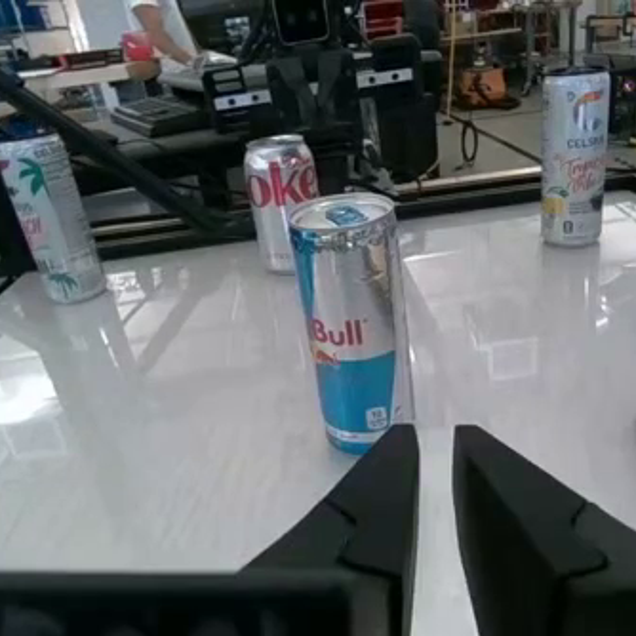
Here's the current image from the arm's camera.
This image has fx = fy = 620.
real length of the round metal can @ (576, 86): 0.159 metres
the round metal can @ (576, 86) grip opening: 0.057 metres
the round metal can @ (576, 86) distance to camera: 0.543 metres
